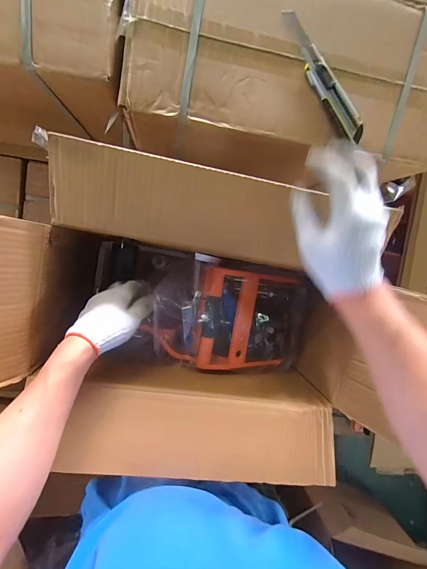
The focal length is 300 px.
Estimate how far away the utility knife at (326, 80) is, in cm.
45.4
